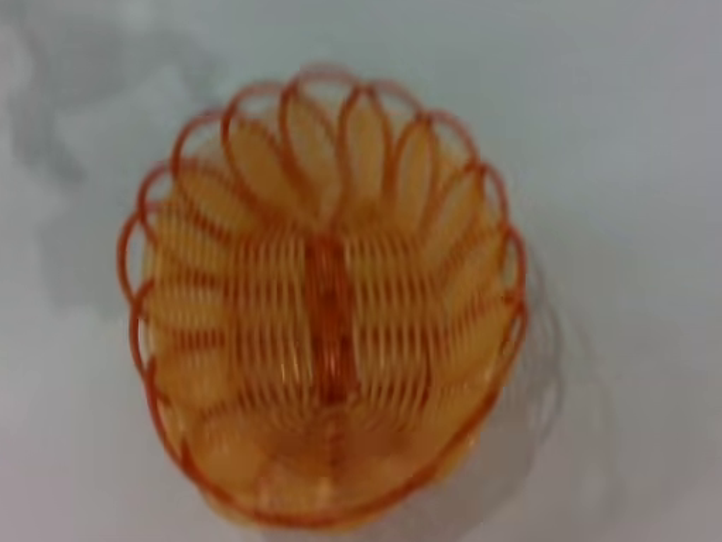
is the spot at 377,268 nearer to camera compared to the spot at 57,78
Return a boolean. True
Give an estimate of the distance between the spot at 19,333 and the spot at 377,268. Measure in centimetres. 15.1
How far is the spot at 269,311 to the spot at 57,78? Measure in centimetres. 21.3
Please verify whether the lens is less than 80 cm from the spot at 287,330. Return a boolean. True
If I'm looking through this camera, how far away is the spot at 279,280? Measure in centimetres. 32.1
How far does the spot at 269,311 lie from the point of view of this shot? Measure in centimetres. 31.4
What's the range from the camera to the spot at 19,333? Measure in centimetres. 35.0
The spot at 287,330 is how far from the spot at 279,280? Measure in centimetres. 2.2
